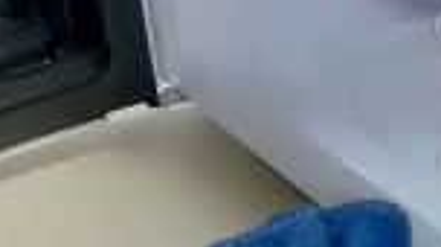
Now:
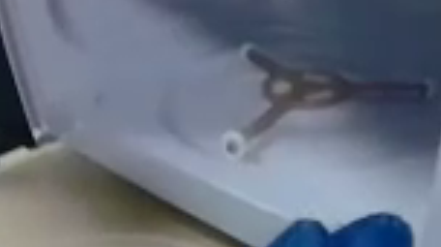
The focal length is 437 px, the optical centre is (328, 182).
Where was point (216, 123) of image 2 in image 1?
[420, 120]
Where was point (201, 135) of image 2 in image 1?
[397, 131]
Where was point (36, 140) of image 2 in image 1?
[160, 97]
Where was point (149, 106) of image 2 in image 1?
[320, 75]
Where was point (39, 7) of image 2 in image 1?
out of view
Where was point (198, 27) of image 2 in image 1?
out of view
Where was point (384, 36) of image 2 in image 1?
out of view
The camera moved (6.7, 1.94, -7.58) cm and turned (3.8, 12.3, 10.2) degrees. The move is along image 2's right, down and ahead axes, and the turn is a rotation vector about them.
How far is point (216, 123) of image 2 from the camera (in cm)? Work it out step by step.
Match in image 1: (420, 120)
Lens distortion: small
Without the rotation = (420, 120) rotated by (-3.8, -12.3, -10.2) degrees = (315, 144)
Shift in x = 315 - 216 = 99 px
Pixels from centre = 315 - 328 = -13 px
Depth = (focal length * move right - pixels from centre * move ahead) / shift = (437 * 6.7 - (-13) * (-7.58)) / 99 = (2927.9 - 98.54) / 99 = 2829.36 / 99 = 28.6 cm
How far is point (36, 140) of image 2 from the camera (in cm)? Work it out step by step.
Match in image 1: (160, 97)
Lens distortion: too large to triangulate
Depth by eye ≈ 29.1 cm
